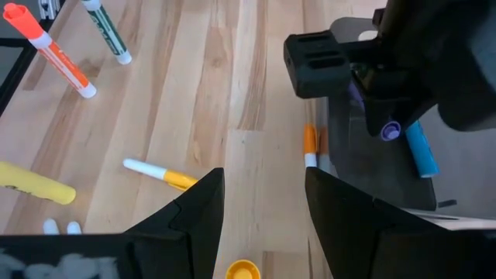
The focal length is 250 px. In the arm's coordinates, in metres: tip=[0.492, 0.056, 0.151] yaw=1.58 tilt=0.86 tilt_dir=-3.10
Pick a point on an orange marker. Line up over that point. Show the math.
Orange marker: pixel (311, 146)
Spot straight below the gripper: (264, 233)
Gap right in the image ≈ 0.054 m
Gap up in the image ≈ 0.090 m
Image right, in the arm's axes = (cos(yaw), sin(yaw)) = (cos(1.58), sin(1.58)) = (-0.009, 1.000)
Image up, in the arm's axes = (-sin(yaw), cos(yaw)) = (-1.000, -0.009)
Move = gap right × image right + gap up × image up = 0.054 × (-0.009, 1.000) + 0.090 × (-1.000, -0.009) = (-0.090, 0.053) m
New position = tip + move = (0.492, 0.056) + (-0.090, 0.053) = (0.402, 0.109) m
Distance to move = √((-0.090)² + 0.053²) = 0.104 m
Already lined up (within 0.02 m)? 0.104 ≥ 0.02, so no
